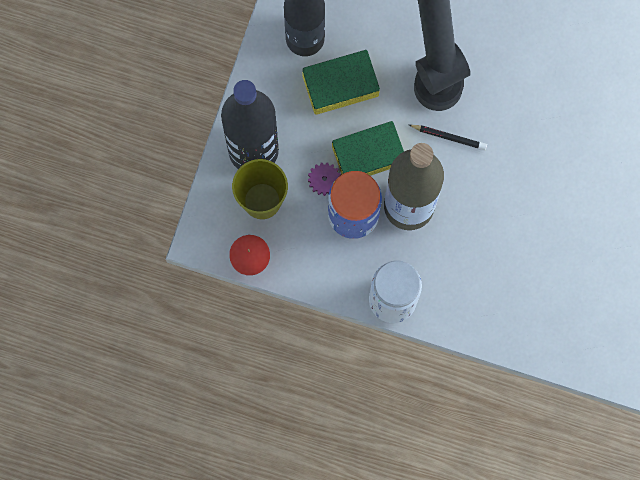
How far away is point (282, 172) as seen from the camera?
232.8 centimetres

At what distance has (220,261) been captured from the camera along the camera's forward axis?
2.396 meters

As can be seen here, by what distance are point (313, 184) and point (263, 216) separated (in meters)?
0.100

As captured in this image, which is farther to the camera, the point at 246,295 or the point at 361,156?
the point at 246,295

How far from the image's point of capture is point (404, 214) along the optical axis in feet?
7.581

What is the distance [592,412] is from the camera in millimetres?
3276

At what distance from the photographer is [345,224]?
2.314 meters

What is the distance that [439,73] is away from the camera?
2.328m

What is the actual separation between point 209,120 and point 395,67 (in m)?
1.005

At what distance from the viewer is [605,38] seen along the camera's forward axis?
246.9 cm

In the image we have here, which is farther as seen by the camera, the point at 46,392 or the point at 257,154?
the point at 46,392

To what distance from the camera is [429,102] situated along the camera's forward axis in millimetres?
2414

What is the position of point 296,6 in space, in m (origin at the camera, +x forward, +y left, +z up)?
(2.295, 0.033, 0.332)

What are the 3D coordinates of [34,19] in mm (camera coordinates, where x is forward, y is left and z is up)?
(3447, 610, 471)

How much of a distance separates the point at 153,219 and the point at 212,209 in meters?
0.963

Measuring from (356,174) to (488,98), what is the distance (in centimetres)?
28.4
